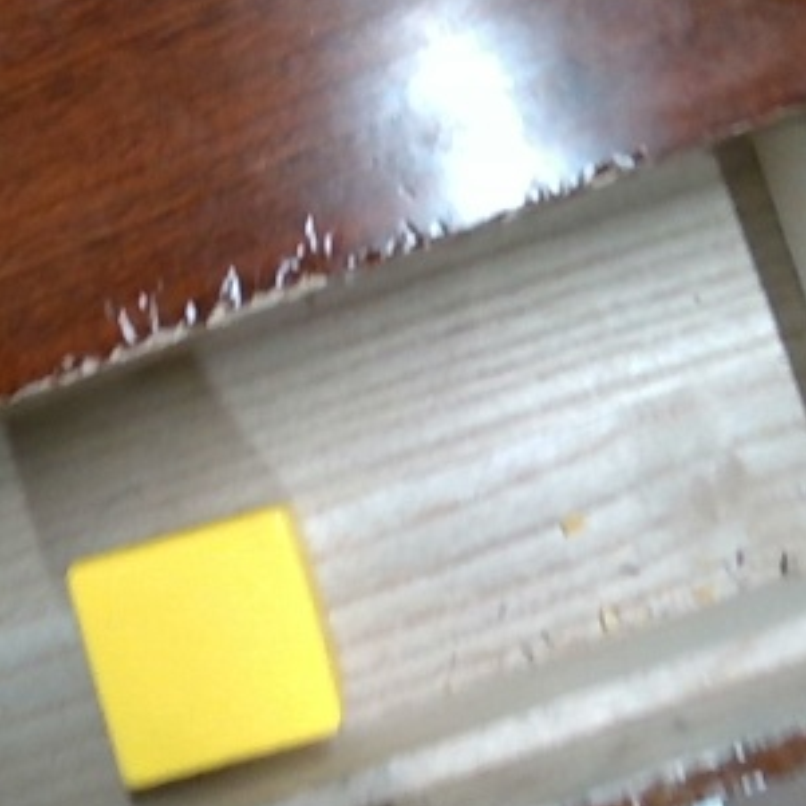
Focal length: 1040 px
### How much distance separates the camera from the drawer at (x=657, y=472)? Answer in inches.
10.4in

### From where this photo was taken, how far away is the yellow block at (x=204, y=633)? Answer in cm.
21.7cm

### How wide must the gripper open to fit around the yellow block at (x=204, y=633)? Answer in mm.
49mm

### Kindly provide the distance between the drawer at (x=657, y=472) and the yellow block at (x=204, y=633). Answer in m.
0.125m

